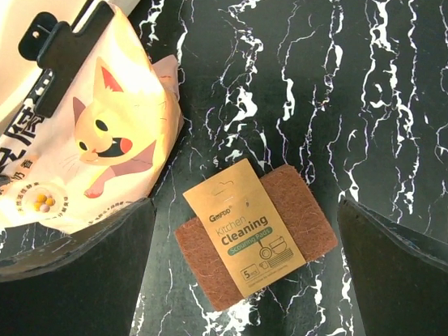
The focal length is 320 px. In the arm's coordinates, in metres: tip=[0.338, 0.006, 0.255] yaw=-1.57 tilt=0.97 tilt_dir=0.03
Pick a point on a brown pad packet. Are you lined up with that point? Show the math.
Brown pad packet: at (295, 203)
Going straight down, the gripper lands at: (257, 201)
Offset right in the picture ≈ 0.040 m
Offset up in the picture ≈ -0.002 m
Picture right, in the arm's axes = (cos(yaw), sin(yaw)) = (cos(-1.57), sin(-1.57)) = (0.001, -1.000)
Picture up, in the arm's axes = (-sin(yaw), cos(yaw)) = (1.000, 0.001)
Move = offset right × picture right + offset up × picture up = 0.040 × (0.001, -1.000) + (-0.002) × (1.000, 0.001) = (-0.002, -0.040) m
Goal = tip + move = (0.338, 0.006) + (-0.002, -0.040) = (0.336, -0.034) m
Distance to move = √((-0.002)² + (-0.040)²) = 0.040 m
Lined up (within 0.02 m)? 0.040 ≥ 0.02, so no
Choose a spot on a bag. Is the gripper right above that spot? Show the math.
Bag: at (83, 150)
Going straight down, the gripper lands at: (257, 201)
Offset right in the picture ≈ -0.151 m
Offset up in the picture ≈ 0.046 m
Picture right, in the arm's axes = (cos(yaw), sin(yaw)) = (cos(-1.57), sin(-1.57)) = (0.001, -1.000)
Picture up, in the arm's axes = (-sin(yaw), cos(yaw)) = (1.000, 0.001)
Move = offset right × picture right + offset up × picture up = -0.151 × (0.001, -1.000) + 0.046 × (1.000, 0.001) = (0.046, 0.151) m
Goal = tip + move = (0.338, 0.006) + (0.046, 0.151) = (0.384, 0.157) m
Distance to move = √(0.046² + 0.151²) = 0.158 m
Lined up (within 0.02 m)? 0.158 ≥ 0.02, so no
